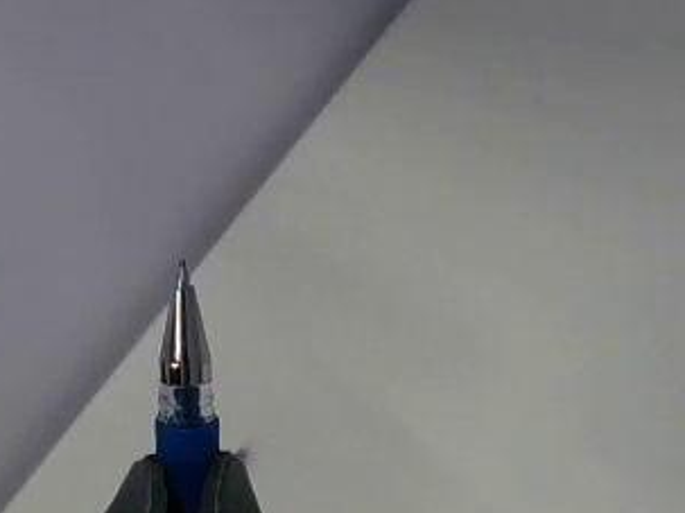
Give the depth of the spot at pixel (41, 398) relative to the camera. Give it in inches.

26.4 in

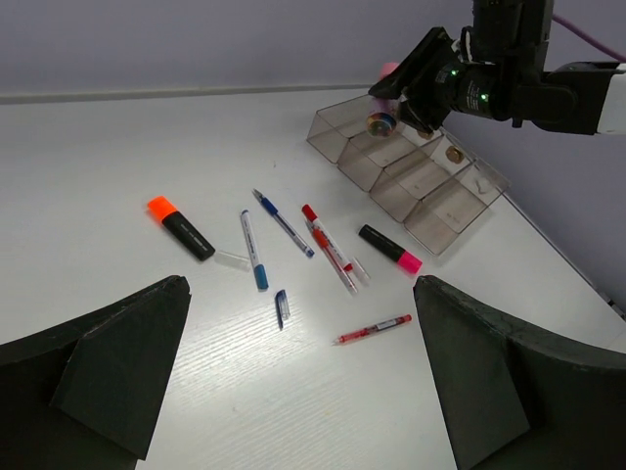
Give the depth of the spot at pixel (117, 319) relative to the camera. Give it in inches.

3.9 in

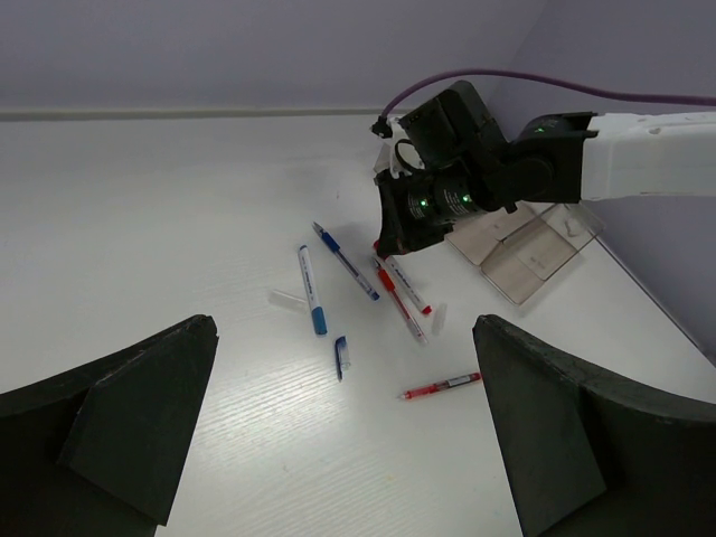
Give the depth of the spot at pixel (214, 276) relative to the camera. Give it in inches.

18.9 in

